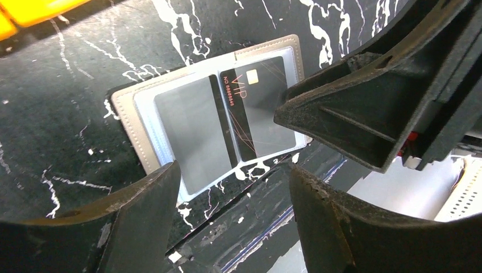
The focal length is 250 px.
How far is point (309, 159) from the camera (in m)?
0.306
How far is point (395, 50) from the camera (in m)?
0.127
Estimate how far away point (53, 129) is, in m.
0.154
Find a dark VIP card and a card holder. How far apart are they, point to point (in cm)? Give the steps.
Dark VIP card: at (255, 85), depth ≈ 21.0 cm
Card holder: at (196, 113), depth ≈ 18.9 cm
Gap in the image plane ≈ 5.4 cm
Depth gap = 21.0 - 18.9 = 2.1 cm
Total distance = √(gap in the image plane² + depth gap²) = √(5.4² + 2.1²) = 5.8 cm
